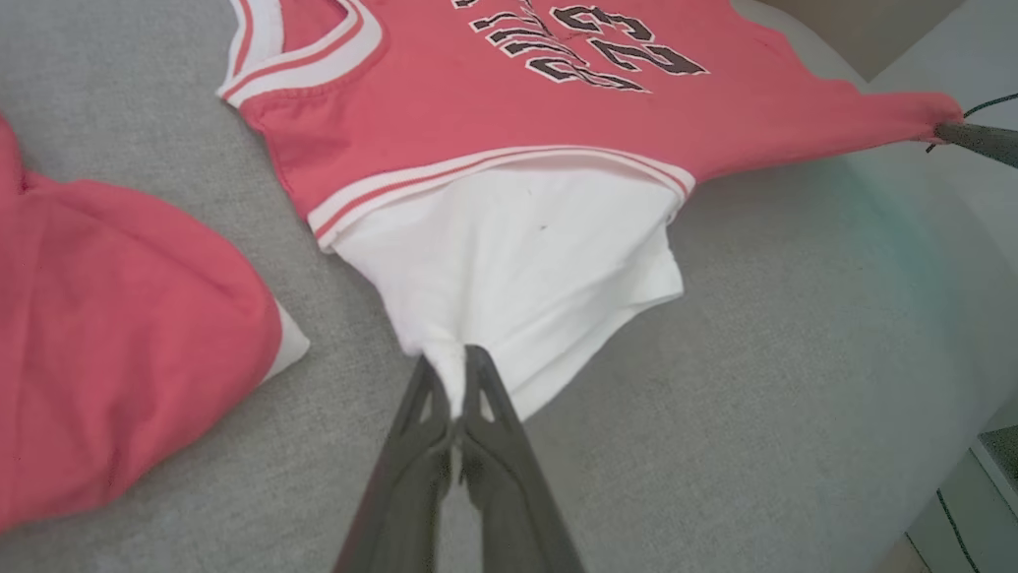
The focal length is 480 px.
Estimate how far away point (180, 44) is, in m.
0.208
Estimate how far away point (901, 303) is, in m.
0.330
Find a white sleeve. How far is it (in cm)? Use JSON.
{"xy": [512, 279], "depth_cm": 13.5}
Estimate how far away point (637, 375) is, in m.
0.212
